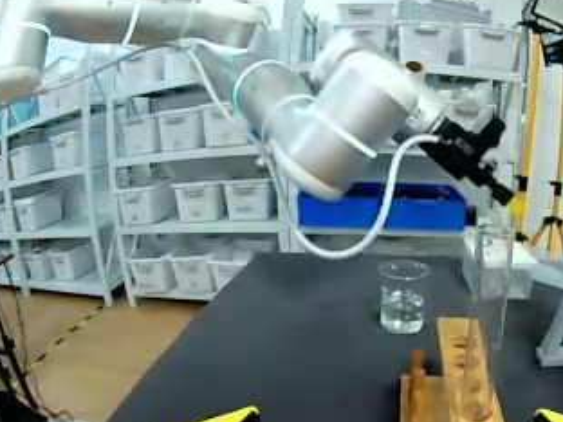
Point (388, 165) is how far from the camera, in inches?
about 92.5 inches
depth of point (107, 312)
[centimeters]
about 239.2 centimeters
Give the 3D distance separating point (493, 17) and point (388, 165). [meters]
about 1.223 meters
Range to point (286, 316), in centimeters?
about 53.8 centimeters
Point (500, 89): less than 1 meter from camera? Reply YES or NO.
NO
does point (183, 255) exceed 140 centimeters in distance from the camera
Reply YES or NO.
YES
